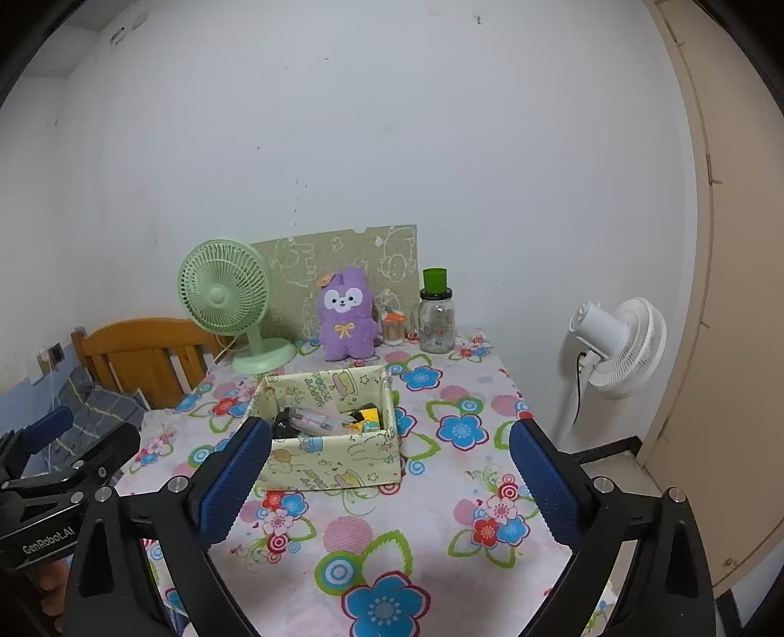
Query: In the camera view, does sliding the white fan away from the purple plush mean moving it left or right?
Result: right
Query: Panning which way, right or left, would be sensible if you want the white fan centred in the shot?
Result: right
